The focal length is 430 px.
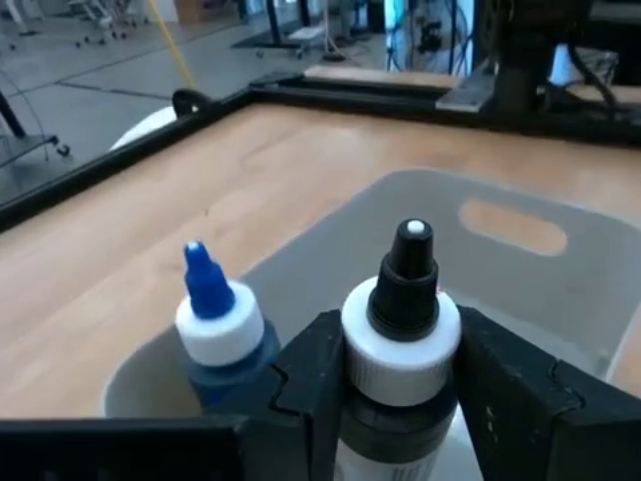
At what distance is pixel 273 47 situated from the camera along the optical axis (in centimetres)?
427.1

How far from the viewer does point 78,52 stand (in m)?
4.780

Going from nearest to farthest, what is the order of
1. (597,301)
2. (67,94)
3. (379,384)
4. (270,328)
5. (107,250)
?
(379,384)
(270,328)
(597,301)
(107,250)
(67,94)

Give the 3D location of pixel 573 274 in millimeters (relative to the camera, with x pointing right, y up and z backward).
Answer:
(127, -17, -207)

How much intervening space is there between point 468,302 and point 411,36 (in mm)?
3342

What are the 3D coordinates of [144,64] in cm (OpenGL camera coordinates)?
(-169.1, 170.1, -432.7)

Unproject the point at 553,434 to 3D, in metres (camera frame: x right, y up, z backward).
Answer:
(0.033, -0.027, -0.058)

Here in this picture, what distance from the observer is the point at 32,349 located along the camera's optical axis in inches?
11.58

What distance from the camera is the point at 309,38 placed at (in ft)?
13.797

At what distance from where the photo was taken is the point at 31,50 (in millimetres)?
5046

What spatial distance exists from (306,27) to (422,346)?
197.25 inches

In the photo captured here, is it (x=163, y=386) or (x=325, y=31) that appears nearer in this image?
(x=163, y=386)

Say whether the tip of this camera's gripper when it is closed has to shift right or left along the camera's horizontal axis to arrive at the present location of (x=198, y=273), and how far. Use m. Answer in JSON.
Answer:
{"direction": "left", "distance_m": 0.057}

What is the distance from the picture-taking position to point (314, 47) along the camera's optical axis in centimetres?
418.6

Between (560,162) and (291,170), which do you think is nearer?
(560,162)

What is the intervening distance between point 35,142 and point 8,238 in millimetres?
2837

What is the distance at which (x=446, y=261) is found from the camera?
0.265 meters

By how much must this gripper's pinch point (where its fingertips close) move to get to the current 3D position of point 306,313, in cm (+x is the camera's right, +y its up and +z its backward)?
(-2.5, -1.7, -11.8)

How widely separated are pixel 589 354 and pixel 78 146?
315.5 centimetres

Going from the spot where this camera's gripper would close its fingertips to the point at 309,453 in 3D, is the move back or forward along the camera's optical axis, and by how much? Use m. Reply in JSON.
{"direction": "back", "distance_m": 0.044}

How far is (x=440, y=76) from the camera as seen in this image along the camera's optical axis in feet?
2.060

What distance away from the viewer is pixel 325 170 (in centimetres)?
44.3

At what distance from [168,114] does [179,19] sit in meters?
5.130

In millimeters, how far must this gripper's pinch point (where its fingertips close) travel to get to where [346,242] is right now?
123

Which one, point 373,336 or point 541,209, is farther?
point 541,209

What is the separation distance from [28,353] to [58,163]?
277.8 cm

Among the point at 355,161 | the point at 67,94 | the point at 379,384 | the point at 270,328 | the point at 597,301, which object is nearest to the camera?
the point at 379,384
